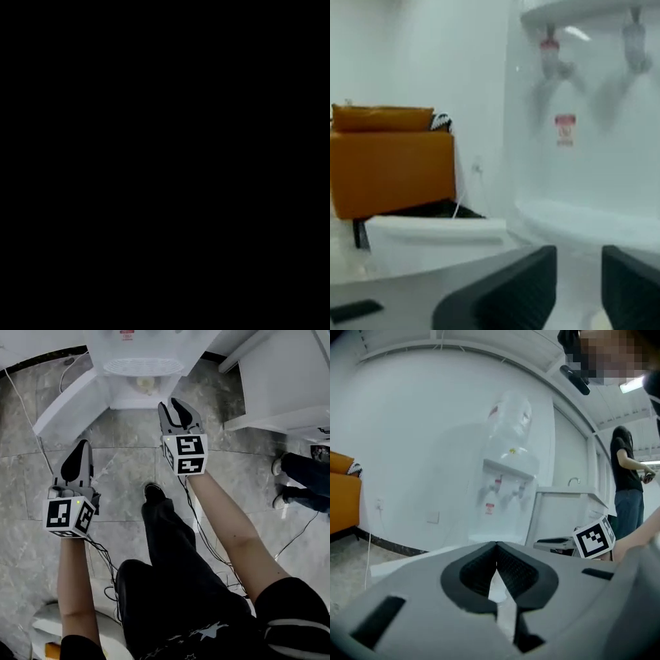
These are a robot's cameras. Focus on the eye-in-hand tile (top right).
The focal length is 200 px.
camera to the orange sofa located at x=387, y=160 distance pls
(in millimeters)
roughly 1107 mm
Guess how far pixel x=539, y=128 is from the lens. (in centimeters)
roughly 31.0 cm
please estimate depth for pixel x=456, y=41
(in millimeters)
roughly 1240 mm
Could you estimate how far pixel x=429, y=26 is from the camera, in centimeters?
roughly 160.2 cm
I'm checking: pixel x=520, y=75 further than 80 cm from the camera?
nope
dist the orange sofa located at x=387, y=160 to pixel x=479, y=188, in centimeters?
roughly 50.3 cm
